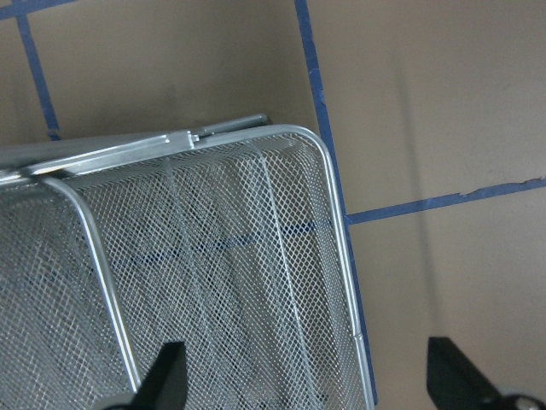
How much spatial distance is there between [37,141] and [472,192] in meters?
0.397

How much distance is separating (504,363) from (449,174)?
199mm

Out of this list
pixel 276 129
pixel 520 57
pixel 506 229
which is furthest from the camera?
pixel 506 229

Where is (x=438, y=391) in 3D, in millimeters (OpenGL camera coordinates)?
(56, -64, -135)

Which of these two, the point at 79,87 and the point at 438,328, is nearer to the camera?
the point at 79,87

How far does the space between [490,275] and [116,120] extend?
0.373 metres

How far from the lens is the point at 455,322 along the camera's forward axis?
15.07 inches

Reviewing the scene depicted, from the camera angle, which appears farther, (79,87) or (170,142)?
(79,87)

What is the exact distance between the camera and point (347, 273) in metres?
0.239

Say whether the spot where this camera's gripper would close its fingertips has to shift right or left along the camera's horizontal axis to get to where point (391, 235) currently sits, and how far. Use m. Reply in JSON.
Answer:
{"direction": "right", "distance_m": 0.096}

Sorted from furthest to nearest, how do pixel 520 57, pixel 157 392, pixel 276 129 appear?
pixel 520 57 > pixel 276 129 > pixel 157 392

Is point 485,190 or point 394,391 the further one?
point 394,391

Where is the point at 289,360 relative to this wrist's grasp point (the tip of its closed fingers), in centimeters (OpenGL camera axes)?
(0.2, -8.8, -21.3)

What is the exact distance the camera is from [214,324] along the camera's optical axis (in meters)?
0.367

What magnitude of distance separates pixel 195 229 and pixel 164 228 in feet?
0.091

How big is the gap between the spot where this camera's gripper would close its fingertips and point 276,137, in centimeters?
12.3

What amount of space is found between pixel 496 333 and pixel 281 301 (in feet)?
0.699

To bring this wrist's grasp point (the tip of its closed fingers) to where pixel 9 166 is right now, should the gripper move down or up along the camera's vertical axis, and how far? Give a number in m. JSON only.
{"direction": "up", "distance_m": 0.074}

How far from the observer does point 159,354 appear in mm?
134

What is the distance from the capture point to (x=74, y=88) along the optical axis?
13.74 inches

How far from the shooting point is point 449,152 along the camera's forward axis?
13.91 inches

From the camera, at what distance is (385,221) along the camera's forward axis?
0.366m

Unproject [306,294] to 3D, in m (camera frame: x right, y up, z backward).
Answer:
(0.029, -0.082, -0.366)

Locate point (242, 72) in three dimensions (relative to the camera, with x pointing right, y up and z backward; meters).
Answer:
(-0.028, 0.115, -0.344)

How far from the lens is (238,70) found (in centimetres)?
34.4

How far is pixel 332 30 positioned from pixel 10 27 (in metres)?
0.278

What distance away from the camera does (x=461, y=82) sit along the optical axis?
1.123 ft
